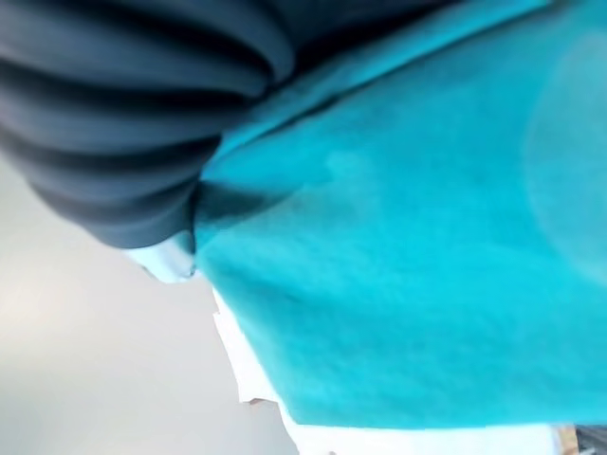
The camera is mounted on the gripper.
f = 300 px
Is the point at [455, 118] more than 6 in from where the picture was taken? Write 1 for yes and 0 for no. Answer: 0
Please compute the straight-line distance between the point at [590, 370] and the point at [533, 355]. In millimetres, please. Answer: 24 mm
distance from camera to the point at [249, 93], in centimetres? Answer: 6.5 cm
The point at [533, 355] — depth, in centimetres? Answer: 10.0 cm
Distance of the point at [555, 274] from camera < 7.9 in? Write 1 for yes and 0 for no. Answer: 1
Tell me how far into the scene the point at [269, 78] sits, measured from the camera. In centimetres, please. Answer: 6.7 cm
